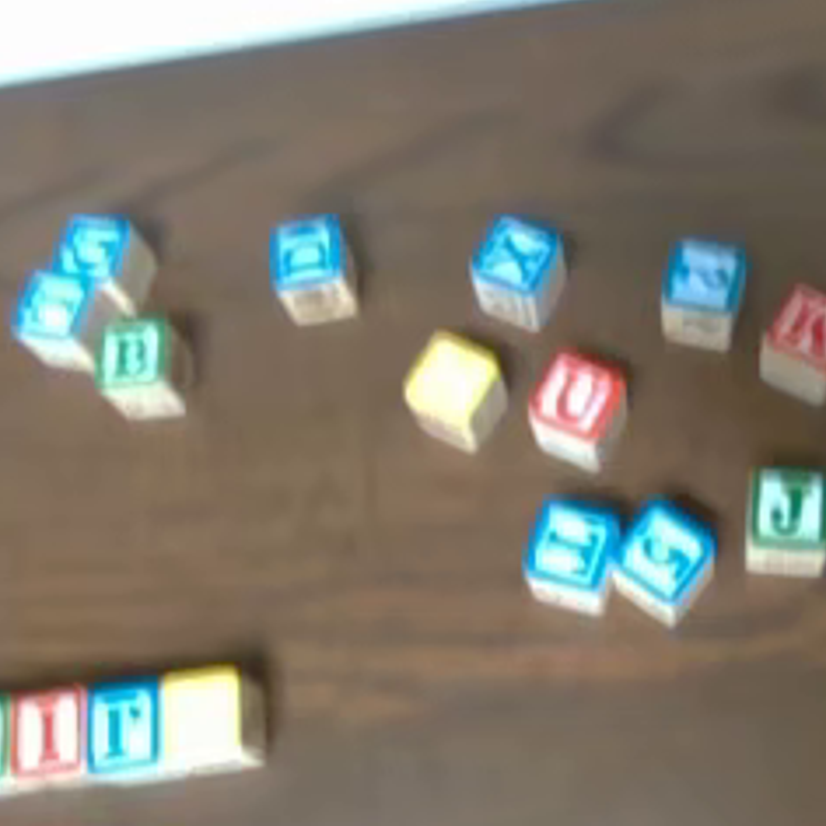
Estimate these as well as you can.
1. In standard image pixel coordinates, would the check x(the green cube near <792, 491>) < x(the blue cube near <519, 267>) pass?
No.
2. Should the camera pan right to bring the green cube near <792, 491> to the centre of the shot?
Yes.
